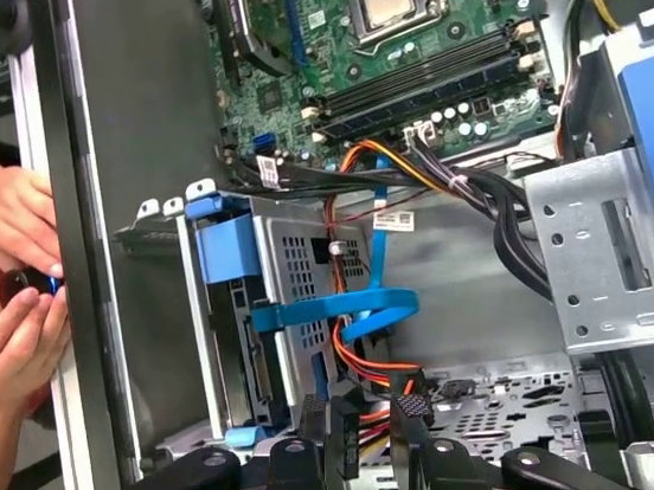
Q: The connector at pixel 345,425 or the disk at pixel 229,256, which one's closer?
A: connector
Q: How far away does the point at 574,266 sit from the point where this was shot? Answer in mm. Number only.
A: 151
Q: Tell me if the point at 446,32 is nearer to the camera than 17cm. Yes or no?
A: no
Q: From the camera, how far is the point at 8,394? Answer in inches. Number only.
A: 18.2
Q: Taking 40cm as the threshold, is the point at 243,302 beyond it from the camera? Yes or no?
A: no
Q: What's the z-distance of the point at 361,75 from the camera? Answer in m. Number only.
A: 0.340
